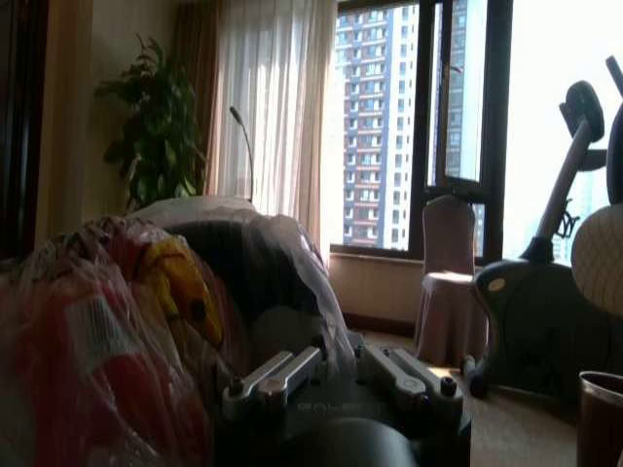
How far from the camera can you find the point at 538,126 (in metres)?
2.475

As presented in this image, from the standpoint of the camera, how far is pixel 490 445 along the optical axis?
1153 mm

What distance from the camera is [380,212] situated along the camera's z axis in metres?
2.841

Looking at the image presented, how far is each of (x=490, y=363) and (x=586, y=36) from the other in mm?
2131

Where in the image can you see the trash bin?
(244,264)

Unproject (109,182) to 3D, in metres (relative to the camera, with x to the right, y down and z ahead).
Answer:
(-1.694, -0.357, 2.600)

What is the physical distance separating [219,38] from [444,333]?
2.864 m

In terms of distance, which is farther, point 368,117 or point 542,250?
point 368,117

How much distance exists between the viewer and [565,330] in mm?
1548

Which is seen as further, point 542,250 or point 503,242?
point 503,242

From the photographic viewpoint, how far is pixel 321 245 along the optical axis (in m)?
2.645

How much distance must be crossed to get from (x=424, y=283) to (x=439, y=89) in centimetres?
114.8

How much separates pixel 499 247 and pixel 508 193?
339 mm

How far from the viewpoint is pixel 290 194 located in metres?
2.884

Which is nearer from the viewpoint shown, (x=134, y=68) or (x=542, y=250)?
(x=542, y=250)

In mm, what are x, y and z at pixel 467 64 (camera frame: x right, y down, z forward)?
(1267, -1087, 2600)

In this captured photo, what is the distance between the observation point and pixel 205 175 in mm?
2859

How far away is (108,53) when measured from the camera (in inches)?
99.76
